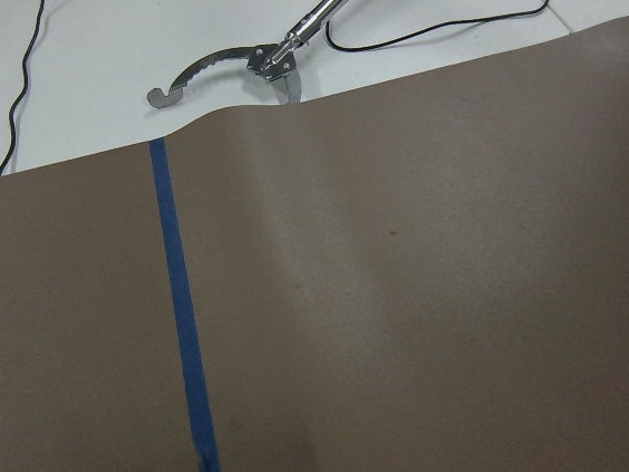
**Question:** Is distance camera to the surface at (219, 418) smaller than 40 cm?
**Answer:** yes

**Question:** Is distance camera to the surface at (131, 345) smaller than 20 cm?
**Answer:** no

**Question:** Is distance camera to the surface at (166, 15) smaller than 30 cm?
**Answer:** no

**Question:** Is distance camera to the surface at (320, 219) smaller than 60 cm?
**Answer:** yes

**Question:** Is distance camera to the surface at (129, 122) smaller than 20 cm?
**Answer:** no

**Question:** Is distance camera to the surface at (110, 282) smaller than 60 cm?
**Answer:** yes

